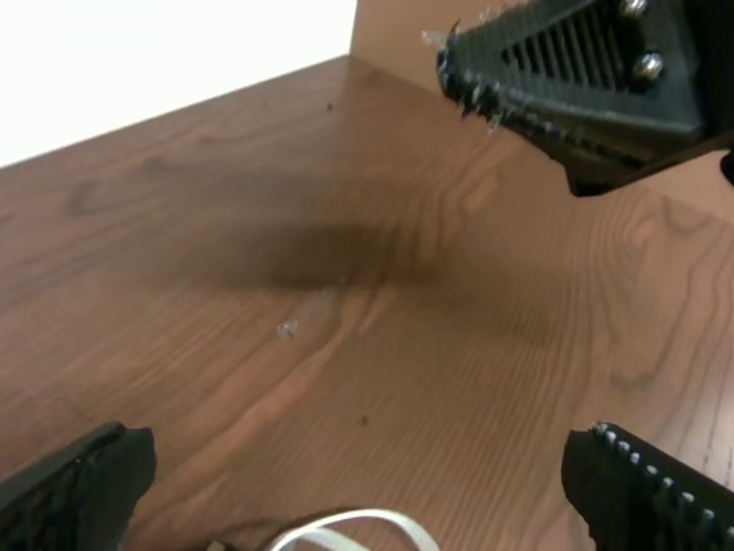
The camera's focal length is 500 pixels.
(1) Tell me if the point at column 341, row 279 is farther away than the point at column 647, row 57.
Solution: yes
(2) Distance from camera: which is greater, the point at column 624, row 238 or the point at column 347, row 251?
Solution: point at column 624, row 238
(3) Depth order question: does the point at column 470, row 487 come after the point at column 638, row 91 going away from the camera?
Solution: yes
